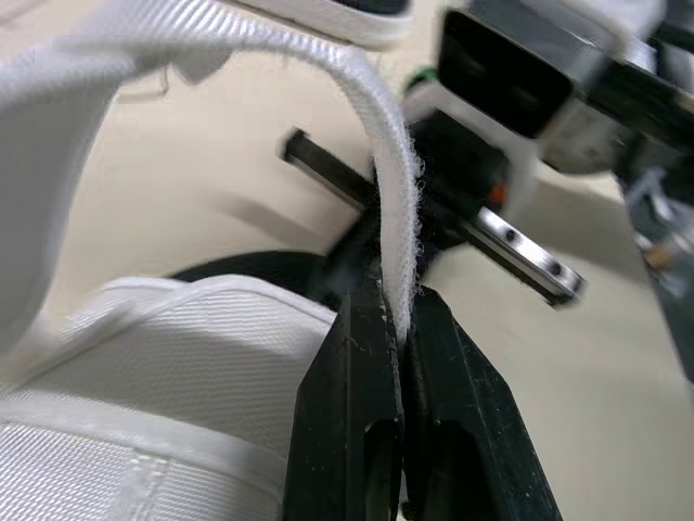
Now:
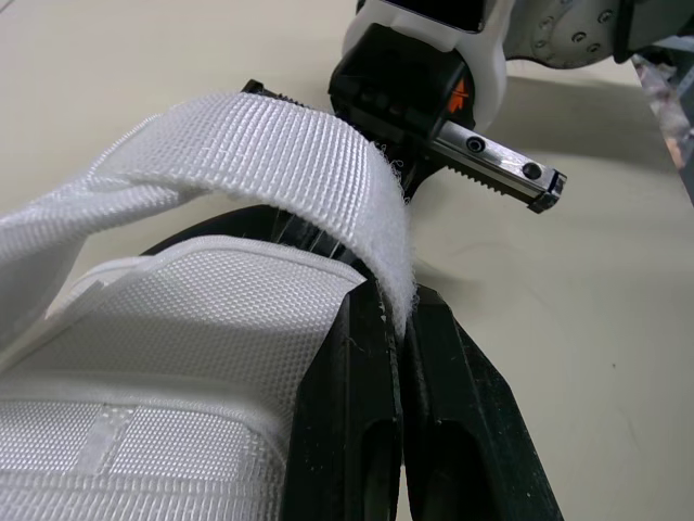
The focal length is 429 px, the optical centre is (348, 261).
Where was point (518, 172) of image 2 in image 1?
[543, 267]
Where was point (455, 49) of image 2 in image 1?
[500, 145]
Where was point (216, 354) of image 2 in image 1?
[258, 405]
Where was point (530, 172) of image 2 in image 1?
[554, 269]
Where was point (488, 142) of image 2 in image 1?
[521, 236]
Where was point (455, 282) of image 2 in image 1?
hidden
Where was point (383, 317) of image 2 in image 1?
on the gripper
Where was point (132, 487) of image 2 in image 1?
out of view
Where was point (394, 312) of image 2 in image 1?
on the gripper
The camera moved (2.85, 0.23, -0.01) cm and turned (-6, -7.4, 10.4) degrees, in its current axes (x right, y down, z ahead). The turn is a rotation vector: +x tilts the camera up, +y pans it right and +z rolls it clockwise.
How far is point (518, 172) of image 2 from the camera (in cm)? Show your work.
In image 1: (543, 267)
Lens distortion: small
With the camera's turn undone = (543, 267) rotated by (6, 7.4, -10.4) degrees = (610, 177)
Disparity in x = 610 - 518 = 92 px
Pixels from centre = 610 - 348 = 262 px
Depth = (focal length * move right - pixels from centre * move ahead) / disparity = (429 * 2.85 - 262 * (-0.01)) / 92 = (1222.65 - (-2.62)) / 92 = 1225.27 / 92 = 13.3 cm
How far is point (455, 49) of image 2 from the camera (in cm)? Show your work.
In image 1: (500, 145)
Lens distortion: small
With the camera's turn undone = (500, 145) rotated by (6, 7.4, -10.4) degrees = (542, 54)
Disparity in x = 542 - 455 = 87 px
Pixels from centre = 542 - 348 = 194 px
Depth = (focal length * move right - pixels from centre * move ahead) / disparity = (429 * 2.85 - 194 * (-0.01)) / 87 = (1222.65 - (-1.94)) / 87 = 1224.59 / 87 = 14.1 cm
